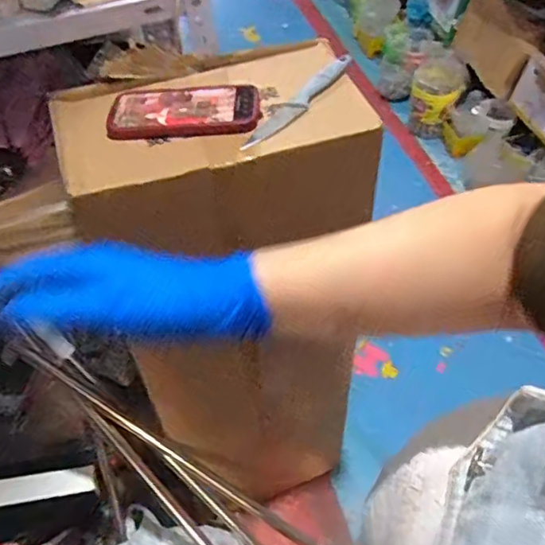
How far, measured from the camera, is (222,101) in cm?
63.4

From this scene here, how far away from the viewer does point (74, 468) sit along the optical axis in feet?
3.534

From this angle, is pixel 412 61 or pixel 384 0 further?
pixel 384 0

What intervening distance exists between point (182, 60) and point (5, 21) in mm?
194

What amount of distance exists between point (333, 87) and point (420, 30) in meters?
1.663

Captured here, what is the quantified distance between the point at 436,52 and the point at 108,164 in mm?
1752

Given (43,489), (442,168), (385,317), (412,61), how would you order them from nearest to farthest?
(385,317)
(43,489)
(442,168)
(412,61)

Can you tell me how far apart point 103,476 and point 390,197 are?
116.6cm

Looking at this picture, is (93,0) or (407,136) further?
(407,136)

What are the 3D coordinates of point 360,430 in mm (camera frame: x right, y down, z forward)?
(199, 356, 1273)

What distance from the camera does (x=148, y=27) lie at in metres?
0.652

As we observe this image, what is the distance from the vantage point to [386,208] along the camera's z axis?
1.759 meters

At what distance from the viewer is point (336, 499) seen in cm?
123.8

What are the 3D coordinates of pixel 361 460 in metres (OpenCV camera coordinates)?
(0.199, 0.419, 1.265)

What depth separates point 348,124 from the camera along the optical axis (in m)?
0.604

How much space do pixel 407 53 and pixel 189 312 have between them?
193.4cm

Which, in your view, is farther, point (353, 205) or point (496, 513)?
point (353, 205)

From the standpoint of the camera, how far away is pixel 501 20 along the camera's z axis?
167.8 cm

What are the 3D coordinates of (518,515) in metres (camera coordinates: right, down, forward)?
(0.085, 0.084, 0.195)

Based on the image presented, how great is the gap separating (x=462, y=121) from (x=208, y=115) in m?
1.431

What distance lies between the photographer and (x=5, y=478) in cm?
102.6

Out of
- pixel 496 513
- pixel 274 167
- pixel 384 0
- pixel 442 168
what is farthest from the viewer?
pixel 384 0

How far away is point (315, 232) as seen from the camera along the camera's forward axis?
0.661 metres
